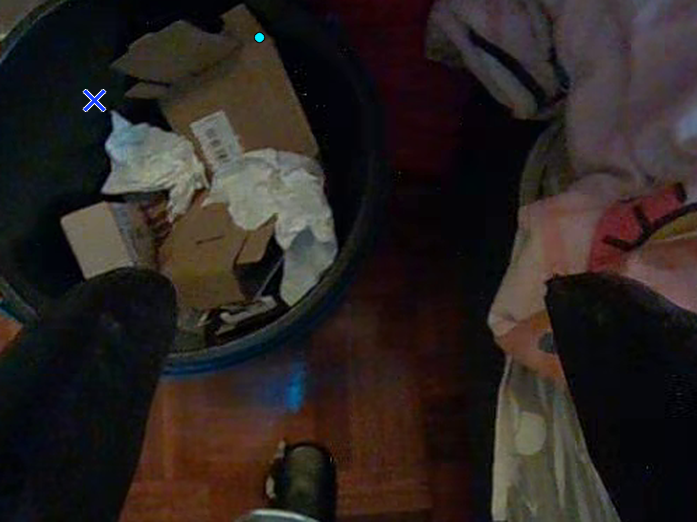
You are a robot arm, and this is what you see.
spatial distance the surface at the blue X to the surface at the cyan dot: 0.159m
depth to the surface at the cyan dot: 0.443m
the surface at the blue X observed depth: 0.484m
